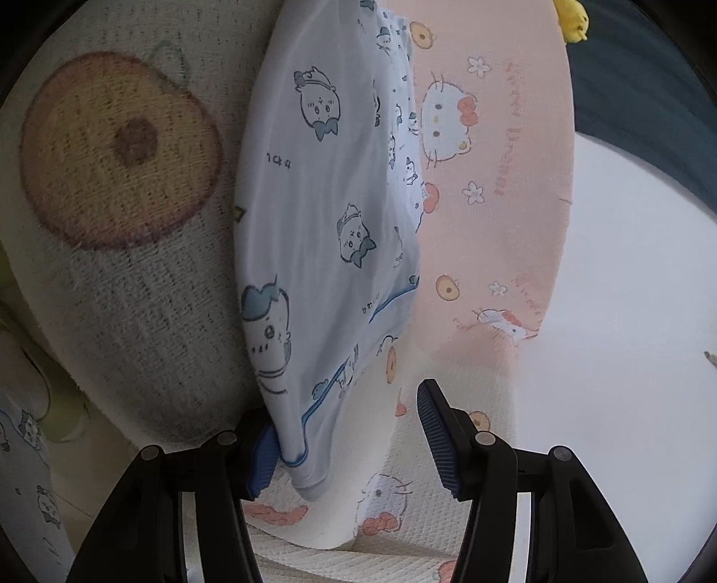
> Looking at this photo, is pixel (478, 201) farther from the camera than pixel (520, 426)?
Yes.
> distance pixel (533, 378) and pixel (253, 467)
In centimetres, please.
67.1 centimeters.
> what depth is pixel (253, 467) at
In centimetres, please.
6.5 centimeters.
